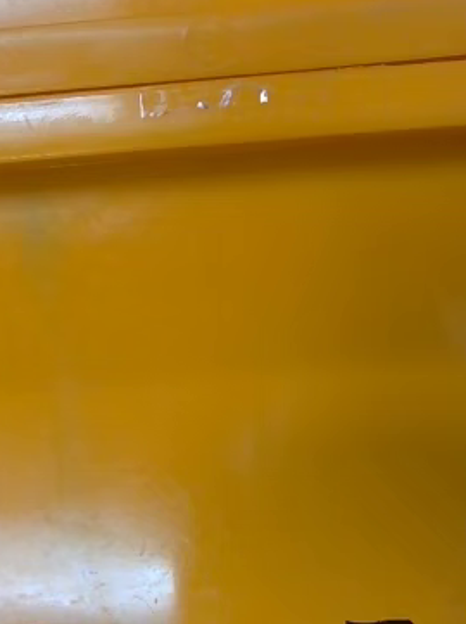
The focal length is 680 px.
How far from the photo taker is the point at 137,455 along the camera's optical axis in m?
0.260

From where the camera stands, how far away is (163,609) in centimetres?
28.0

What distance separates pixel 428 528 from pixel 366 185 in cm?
13.9

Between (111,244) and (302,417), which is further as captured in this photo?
(302,417)

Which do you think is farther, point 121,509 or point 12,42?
point 121,509

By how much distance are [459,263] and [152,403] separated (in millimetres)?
122

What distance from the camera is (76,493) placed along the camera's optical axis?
0.867 feet

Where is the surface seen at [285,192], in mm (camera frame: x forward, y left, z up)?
(235, -18, 41)

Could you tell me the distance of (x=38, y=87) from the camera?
0.533 feet

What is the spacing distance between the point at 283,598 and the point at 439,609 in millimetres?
65

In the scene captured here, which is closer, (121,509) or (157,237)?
(157,237)

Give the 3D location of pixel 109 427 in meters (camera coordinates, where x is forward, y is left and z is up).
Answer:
(0.257, 0.047, -0.044)

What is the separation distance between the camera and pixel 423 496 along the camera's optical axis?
0.268 meters

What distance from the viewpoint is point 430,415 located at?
0.259m

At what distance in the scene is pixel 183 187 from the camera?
0.233m

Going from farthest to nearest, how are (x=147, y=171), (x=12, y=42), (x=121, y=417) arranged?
(x=121, y=417)
(x=147, y=171)
(x=12, y=42)

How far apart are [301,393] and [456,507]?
8.0 cm

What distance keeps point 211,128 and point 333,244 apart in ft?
0.284

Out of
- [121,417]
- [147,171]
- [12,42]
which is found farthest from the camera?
[121,417]

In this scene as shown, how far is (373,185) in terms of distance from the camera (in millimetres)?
235

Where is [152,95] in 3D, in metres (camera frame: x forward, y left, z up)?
(0.164, 0.019, 0.052)

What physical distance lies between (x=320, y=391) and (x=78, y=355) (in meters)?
0.091

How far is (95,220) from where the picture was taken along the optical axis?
9.26 inches
